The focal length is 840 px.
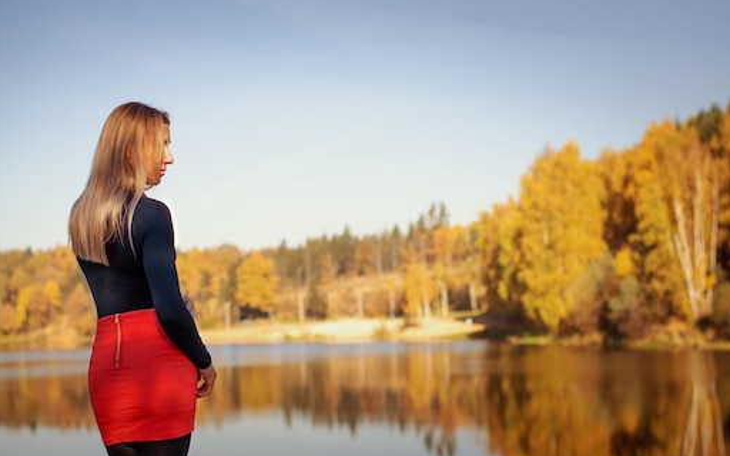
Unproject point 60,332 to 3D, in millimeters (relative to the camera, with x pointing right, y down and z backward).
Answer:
(-28519, 9820, -78238)

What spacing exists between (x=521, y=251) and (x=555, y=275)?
4394 millimetres

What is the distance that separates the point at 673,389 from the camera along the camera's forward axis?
16818mm

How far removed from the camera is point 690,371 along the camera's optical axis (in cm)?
2084

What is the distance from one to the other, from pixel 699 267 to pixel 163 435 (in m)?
33.7

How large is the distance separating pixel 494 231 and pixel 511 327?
308 inches

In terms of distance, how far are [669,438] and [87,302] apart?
71849 mm

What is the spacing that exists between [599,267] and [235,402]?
23.5m

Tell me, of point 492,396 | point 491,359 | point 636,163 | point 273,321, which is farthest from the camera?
point 273,321

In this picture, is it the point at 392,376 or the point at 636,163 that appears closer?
the point at 392,376

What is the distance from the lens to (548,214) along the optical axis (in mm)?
41125

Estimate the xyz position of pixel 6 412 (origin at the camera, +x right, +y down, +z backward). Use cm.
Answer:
(-751, 387, -1748)

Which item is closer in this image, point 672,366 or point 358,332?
point 672,366

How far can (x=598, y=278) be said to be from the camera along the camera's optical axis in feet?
121

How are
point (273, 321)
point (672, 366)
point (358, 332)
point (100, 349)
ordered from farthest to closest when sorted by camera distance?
1. point (273, 321)
2. point (358, 332)
3. point (672, 366)
4. point (100, 349)

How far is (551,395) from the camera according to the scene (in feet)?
55.8

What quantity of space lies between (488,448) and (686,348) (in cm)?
2136

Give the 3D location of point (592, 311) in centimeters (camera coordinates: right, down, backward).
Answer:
(988, 363, -3668)

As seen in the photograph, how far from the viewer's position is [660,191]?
34551mm

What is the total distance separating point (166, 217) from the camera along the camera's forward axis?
1.94m

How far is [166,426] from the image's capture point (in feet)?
6.34

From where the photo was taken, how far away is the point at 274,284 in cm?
7470
